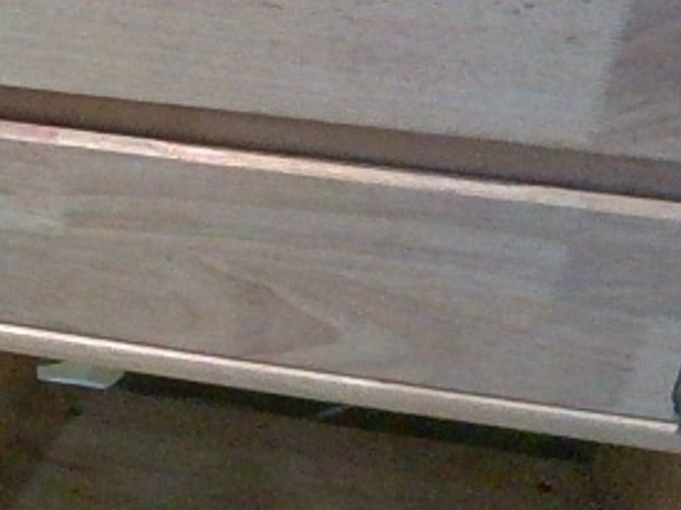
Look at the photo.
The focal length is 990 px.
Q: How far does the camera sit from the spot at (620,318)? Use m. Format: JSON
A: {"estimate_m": 0.504}
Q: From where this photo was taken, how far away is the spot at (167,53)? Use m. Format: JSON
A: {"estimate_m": 0.434}
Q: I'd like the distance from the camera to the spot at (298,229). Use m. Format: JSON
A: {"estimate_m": 0.486}
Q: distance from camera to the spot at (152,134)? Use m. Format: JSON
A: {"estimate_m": 0.474}
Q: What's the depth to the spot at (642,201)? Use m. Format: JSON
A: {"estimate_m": 0.475}
